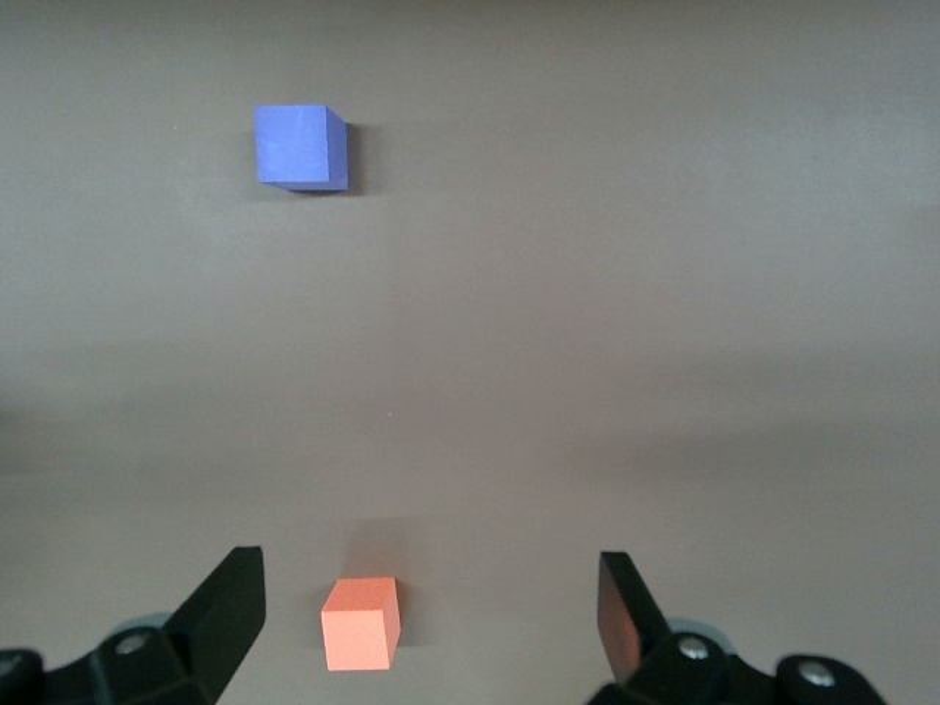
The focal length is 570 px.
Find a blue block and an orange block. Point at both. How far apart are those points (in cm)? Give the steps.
Blue block: at (298, 138), depth ≈ 46.0 cm
Orange block: at (360, 620), depth ≈ 53.5 cm
Difference across the image ≈ 42.9 cm
Depth difference = 53.5 - 46.0 = 7.5 cm
Total distance = √(difference across the image² + depth difference²) = √(42.9² + 7.5²) = 43.6 cm
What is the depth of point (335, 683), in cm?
61.5
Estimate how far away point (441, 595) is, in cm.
59.1
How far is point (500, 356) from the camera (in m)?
0.545
